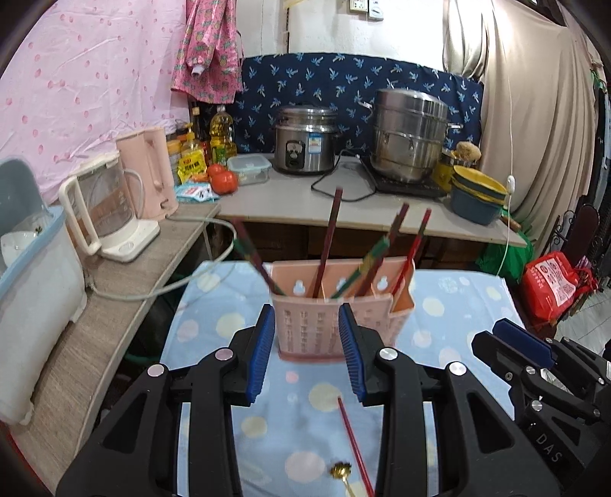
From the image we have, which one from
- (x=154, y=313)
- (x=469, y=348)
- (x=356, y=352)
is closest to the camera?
(x=356, y=352)

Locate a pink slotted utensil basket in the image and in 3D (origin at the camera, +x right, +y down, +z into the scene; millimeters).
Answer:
[313,325], at (9, 92, 268)

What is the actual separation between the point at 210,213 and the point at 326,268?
0.395 metres

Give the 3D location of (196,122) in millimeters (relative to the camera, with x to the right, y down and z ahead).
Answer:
(-454, -520, 796)

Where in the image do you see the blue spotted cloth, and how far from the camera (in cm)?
(451, 306), 40.1 cm

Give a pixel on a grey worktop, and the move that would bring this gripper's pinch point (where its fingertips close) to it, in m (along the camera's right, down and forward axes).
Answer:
(290, 202), offset (-0.044, -0.168, 0.550)

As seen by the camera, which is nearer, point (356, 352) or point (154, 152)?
point (356, 352)

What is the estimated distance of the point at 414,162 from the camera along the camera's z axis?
68.3cm

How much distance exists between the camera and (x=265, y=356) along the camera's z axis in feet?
0.302

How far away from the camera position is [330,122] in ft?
2.537

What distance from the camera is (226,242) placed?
0.827 m

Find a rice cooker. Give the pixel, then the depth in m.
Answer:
(306,139), 0.758 m

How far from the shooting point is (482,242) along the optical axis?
72.9 centimetres

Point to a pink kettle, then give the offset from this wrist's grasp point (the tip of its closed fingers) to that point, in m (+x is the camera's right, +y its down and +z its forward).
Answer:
[147, 171], offset (-0.375, -0.215, 0.312)

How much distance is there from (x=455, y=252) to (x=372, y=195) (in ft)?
1.293

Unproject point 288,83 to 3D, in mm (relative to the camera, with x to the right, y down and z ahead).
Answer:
(-80, -734, 866)

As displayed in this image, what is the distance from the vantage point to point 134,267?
0.382 m

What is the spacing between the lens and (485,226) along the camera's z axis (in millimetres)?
638

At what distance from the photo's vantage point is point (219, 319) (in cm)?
38.1

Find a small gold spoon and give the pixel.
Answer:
(341, 470)

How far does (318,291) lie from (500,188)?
31.03 inches

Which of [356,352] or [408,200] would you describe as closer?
[356,352]

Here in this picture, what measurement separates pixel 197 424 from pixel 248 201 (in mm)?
678
